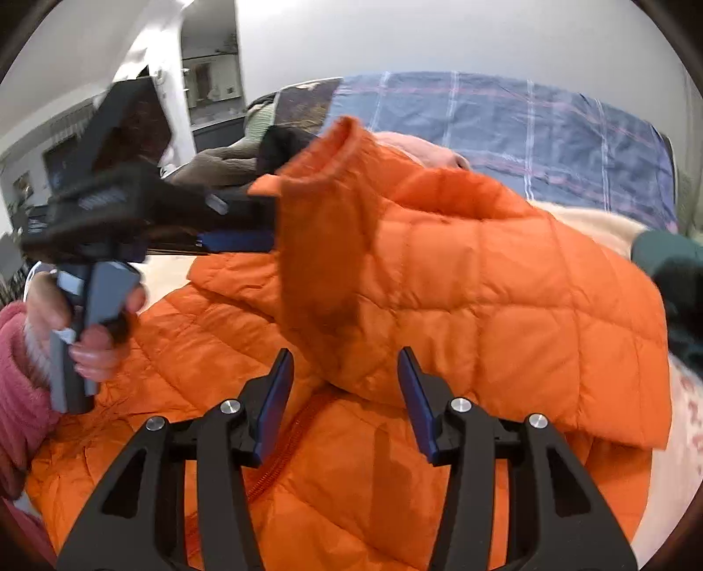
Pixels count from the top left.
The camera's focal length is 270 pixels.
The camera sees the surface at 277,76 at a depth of 120.5 cm.
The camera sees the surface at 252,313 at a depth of 20.2 cm.
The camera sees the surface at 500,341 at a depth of 12.1 cm.
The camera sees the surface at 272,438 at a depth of 7.5 cm.
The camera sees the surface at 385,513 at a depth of 8.9 cm.
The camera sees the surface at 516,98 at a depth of 64.9 cm.
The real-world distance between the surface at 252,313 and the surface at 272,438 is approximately 14.0 cm.
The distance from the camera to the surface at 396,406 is 13.1 cm.
